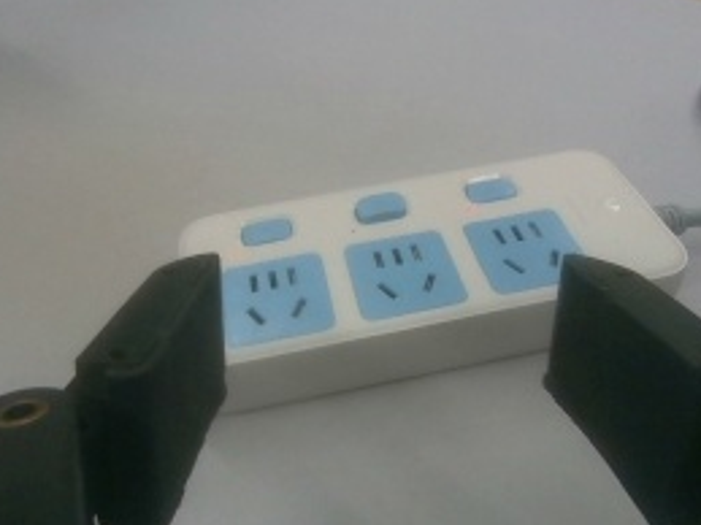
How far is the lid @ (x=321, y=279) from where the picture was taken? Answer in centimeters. no lid visible
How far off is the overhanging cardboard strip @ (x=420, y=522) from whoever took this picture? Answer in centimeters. not visible
